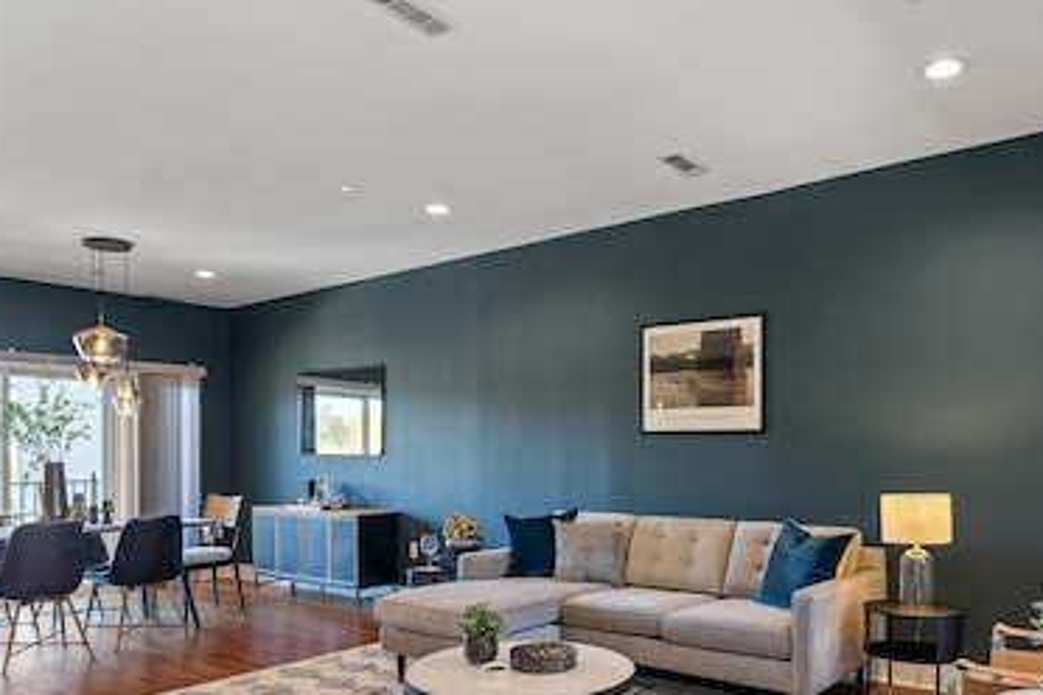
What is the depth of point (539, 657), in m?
3.278
